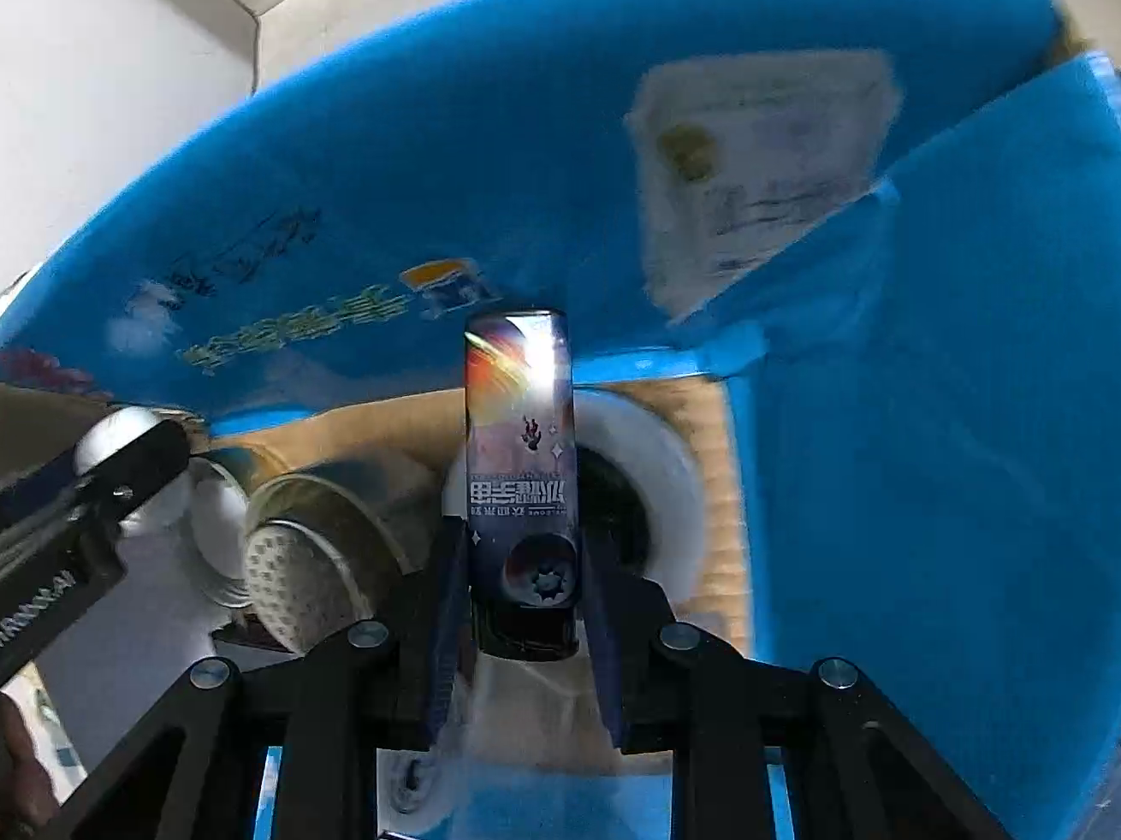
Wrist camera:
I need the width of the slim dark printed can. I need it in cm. 2.4 cm
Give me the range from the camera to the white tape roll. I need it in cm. 13.3 cm
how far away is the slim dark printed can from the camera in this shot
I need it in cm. 11.2 cm
